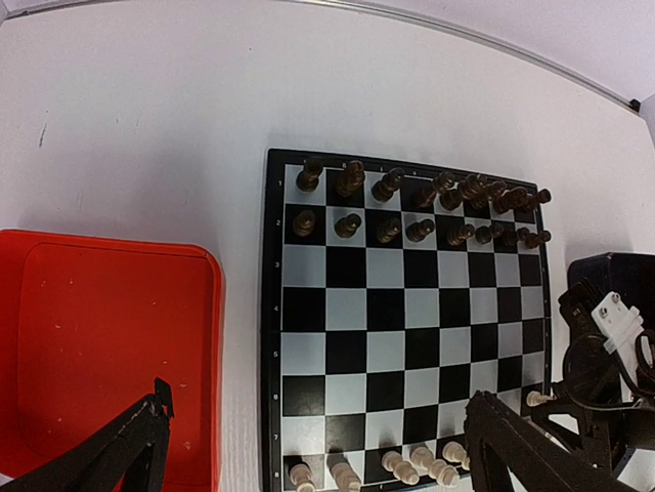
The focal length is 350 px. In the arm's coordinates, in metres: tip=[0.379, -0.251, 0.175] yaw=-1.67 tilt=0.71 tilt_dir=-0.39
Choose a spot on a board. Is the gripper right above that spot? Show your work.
Board: pixel (383, 335)
Where the gripper would land: (265, 362)
Offset right in the picture ≈ 0.088 m
Offset up in the picture ≈ 0.019 m
Picture right, in the arm's axes = (cos(yaw), sin(yaw)) = (cos(-1.67), sin(-1.67)) = (-0.099, -0.995)
Picture up, in the arm's axes = (-sin(yaw), cos(yaw)) = (0.995, -0.099)
Move = offset right × picture right + offset up × picture up = 0.088 × (-0.099, -0.995) + 0.019 × (0.995, -0.099) = (0.010, -0.089) m
Target = tip + move = (0.379, -0.251) + (0.010, -0.089) = (0.389, -0.340) m
Length of the move = √(0.010² + (-0.089)²) = 0.090 m
Lined up (within 0.02 m)? 0.090 ≥ 0.02, so no
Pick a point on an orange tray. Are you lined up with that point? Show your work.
Orange tray: pixel (103, 317)
Where the gripper would land: (265, 362)
Offset right in the picture ≈ -0.128 m
Offset up in the picture ≈ 0.024 m
Picture right, in the arm's axes = (cos(yaw), sin(yaw)) = (cos(-1.67), sin(-1.67)) = (-0.099, -0.995)
Picture up, in the arm's axes = (-sin(yaw), cos(yaw)) = (0.995, -0.099)
Move = offset right × picture right + offset up × picture up = -0.128 × (-0.099, -0.995) + 0.024 × (0.995, -0.099) = (0.037, 0.125) m
Target = tip + move = (0.379, -0.251) + (0.037, 0.125) = (0.416, -0.126) m
Length of the move = √(0.037² + 0.125²) = 0.130 m
Lined up (within 0.02 m)? 0.130 ≥ 0.02, so no
